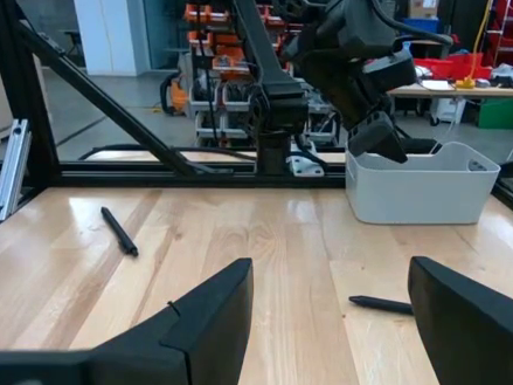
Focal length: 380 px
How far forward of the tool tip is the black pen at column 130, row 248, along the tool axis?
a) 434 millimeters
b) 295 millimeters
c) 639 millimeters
b

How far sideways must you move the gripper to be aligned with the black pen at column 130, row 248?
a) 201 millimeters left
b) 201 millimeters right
a

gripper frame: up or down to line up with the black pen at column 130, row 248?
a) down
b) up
a

